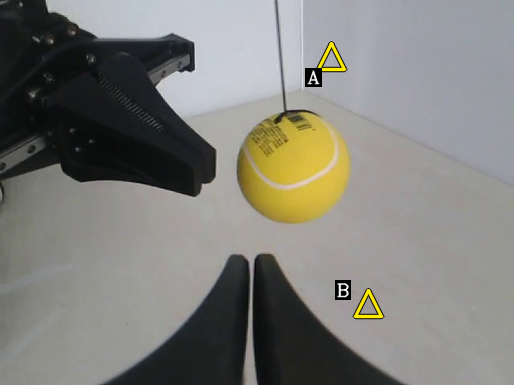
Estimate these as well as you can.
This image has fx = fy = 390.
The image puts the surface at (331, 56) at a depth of 87.7 centimeters.
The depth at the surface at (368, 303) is 41.0 centimeters.
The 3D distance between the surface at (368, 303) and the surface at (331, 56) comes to 61.4 centimeters.
